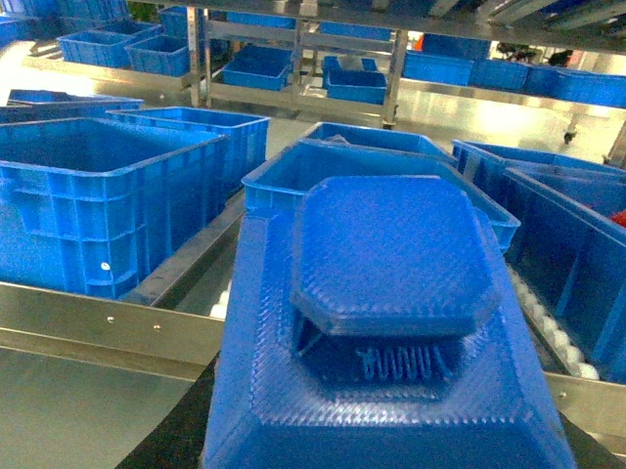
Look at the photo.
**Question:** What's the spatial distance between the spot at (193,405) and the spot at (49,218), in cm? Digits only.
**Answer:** 46.4

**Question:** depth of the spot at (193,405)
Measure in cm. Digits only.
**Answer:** 6.7

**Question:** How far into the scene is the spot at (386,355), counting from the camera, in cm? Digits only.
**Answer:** 6.3

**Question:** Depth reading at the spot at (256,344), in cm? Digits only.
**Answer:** 6.4

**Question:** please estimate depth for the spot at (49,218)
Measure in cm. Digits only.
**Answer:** 43.4

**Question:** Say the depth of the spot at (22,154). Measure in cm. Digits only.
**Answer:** 65.7

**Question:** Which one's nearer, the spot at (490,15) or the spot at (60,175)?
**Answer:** spot at (60,175)

